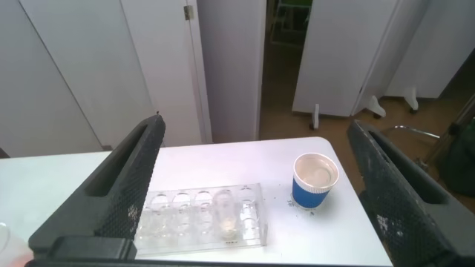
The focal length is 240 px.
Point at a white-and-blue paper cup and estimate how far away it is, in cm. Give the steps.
Pixel: (315, 170)
Endpoints: (314, 207), (317, 153)
Size in pixels = √((317 − 314)² + (207 − 153)²) = 54 px
True size ≈ 9.8 cm
Distance from the camera = focal length × true size / size in pixels = 240 × 9.8 / 54 = 43.6 cm
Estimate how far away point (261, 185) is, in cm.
49.8
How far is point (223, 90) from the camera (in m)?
1.23
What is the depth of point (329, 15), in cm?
122.7
